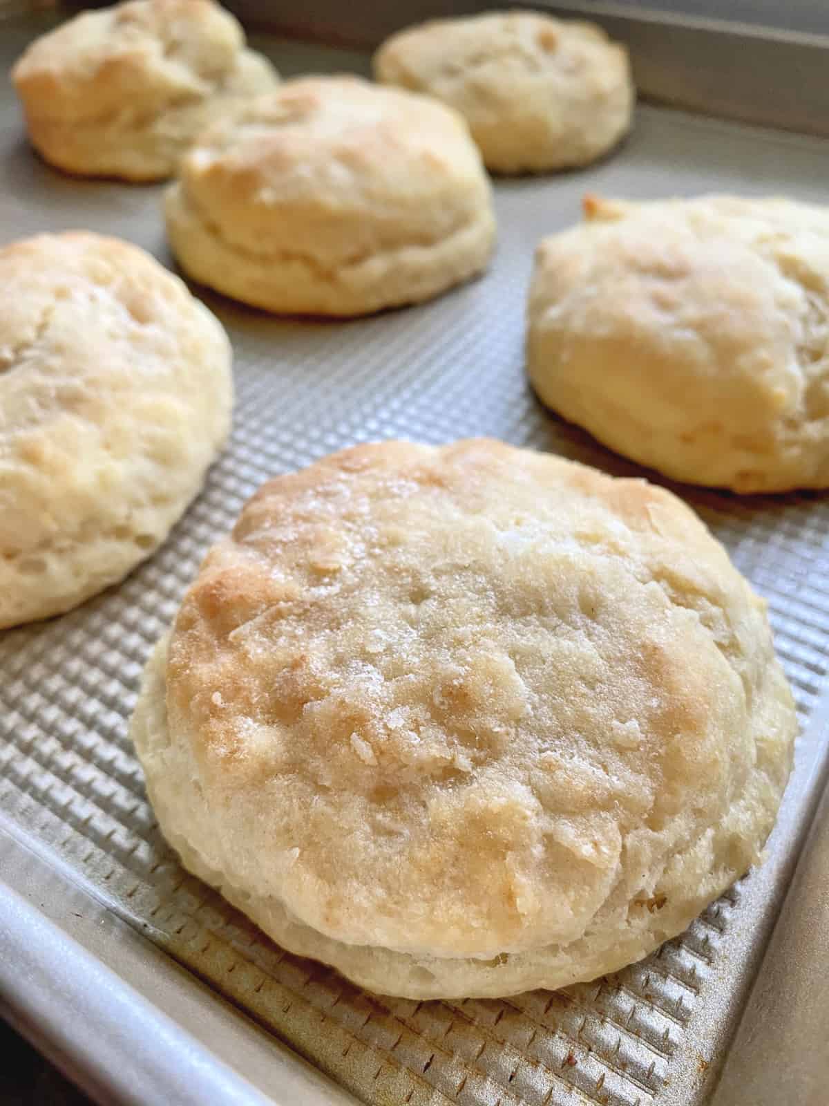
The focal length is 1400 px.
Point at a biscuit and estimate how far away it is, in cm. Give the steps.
Position in the image: (469, 717)
Edges: (137, 711), (795, 728)
Size in the image = √((795 - 137)² + (728 - 711)²) = 658 px
Physical size ≈ 7.4 cm
Depth = focal length × physical size / size in the image = 1400 × 7.4 / 658 = 15.7 cm
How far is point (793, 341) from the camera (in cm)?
20.6
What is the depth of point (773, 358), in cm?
20.3
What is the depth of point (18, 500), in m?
0.188
